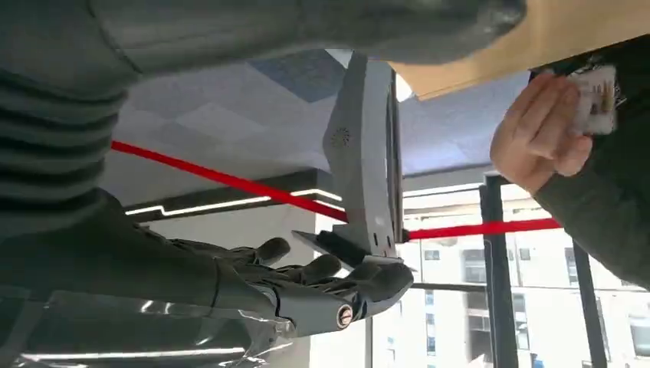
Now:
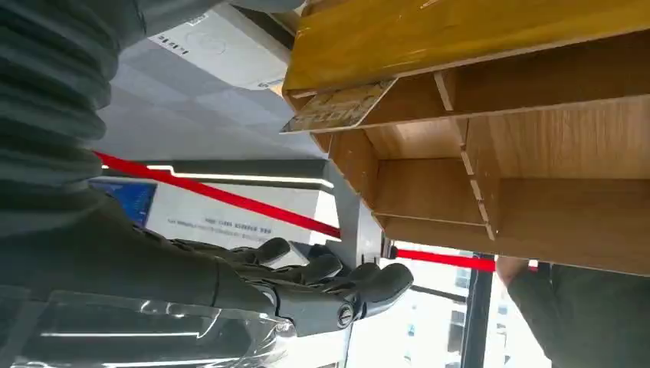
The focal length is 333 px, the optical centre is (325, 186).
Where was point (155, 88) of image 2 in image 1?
[134, 115]
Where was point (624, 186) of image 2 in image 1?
out of view
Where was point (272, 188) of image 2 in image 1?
[265, 208]
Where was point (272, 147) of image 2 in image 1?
[261, 165]
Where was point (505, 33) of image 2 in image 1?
out of view
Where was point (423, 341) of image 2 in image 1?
[449, 344]
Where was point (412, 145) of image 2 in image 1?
out of view
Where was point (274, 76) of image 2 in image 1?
out of view
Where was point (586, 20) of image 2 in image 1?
out of view
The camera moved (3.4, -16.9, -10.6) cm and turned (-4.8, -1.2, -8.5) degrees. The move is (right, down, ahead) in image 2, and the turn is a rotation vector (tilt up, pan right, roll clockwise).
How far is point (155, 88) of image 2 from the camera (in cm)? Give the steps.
In image 1: (134, 115)
Lens distortion: small
Corrected for the turn = (134, 115) rotated by (4.8, 1.2, 8.5) degrees = (153, 59)
Parallax in y = 59 − 88 = -29 px
Pixels from centre = 59 − 186 = -127 px
Depth = (focal length × move down − pixels from centre × move ahead) / parallax = (333 × (-16.9) − (-127) × (-10.6)) / (-29) = (-5627.7 − 1346.2) / (-29) = -6973.9 / (-29) = 240.5 cm
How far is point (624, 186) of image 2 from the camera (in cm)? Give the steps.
In image 1: out of view, so can't triangulate
Depth ≈ 21.3 cm
